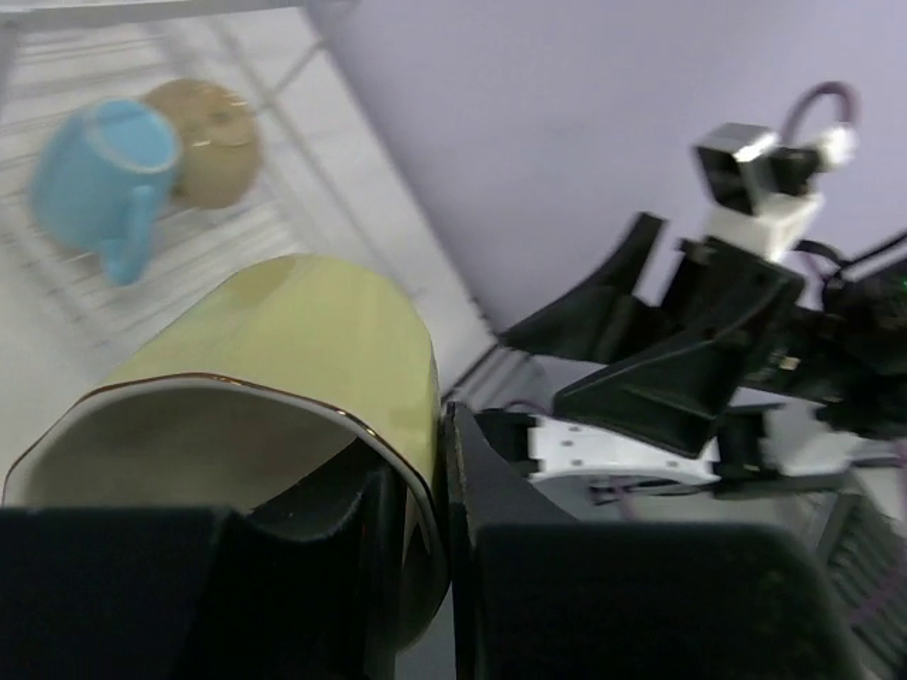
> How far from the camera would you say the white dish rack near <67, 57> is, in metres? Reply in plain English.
0.501 m, roughly.
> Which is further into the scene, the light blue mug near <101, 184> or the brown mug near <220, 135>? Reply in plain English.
It would be the brown mug.
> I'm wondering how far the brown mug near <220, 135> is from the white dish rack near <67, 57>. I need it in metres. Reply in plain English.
Straight line: 0.178 m.
